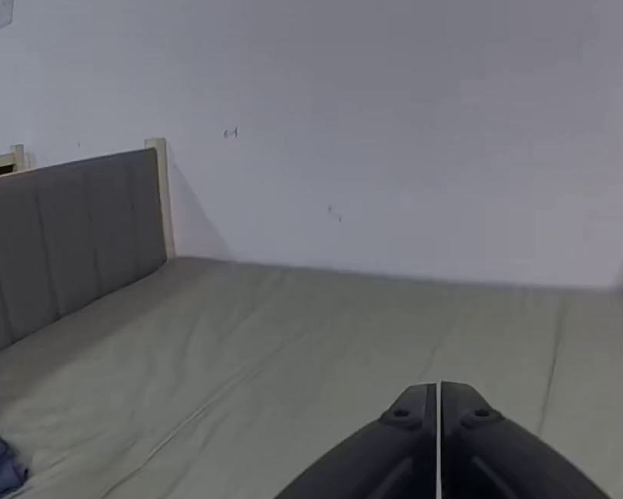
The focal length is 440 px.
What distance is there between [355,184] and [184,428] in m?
0.78

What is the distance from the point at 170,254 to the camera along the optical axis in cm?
145.2

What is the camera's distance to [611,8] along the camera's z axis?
78.6 centimetres

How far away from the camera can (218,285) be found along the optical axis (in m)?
1.19

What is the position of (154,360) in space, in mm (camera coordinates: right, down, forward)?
(-318, 217, 832)

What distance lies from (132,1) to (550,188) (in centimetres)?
147.3

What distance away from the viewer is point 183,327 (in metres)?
0.96

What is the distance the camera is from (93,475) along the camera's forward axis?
53.5 centimetres

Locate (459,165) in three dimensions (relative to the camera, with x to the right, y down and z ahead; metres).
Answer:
(0.378, -0.219, 1.065)

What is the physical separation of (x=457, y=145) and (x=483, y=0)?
389 mm

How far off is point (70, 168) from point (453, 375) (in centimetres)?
101.8

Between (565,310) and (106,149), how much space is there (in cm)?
156.6

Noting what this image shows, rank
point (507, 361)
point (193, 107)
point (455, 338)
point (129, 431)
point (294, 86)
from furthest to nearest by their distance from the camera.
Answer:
point (193, 107)
point (294, 86)
point (455, 338)
point (507, 361)
point (129, 431)

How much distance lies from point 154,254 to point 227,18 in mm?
746

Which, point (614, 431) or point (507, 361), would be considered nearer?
point (614, 431)

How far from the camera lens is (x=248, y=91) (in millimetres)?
1224

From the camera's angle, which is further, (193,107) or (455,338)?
(193,107)

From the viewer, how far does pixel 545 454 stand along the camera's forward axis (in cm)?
6.8

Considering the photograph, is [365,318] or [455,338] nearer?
[455,338]

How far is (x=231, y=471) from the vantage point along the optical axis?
555 millimetres

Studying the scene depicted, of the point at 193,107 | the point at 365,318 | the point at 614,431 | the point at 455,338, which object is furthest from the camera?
the point at 193,107

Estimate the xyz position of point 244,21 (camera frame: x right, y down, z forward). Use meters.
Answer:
(-0.227, -0.649, 1.169)

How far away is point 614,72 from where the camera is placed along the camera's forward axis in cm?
83.6
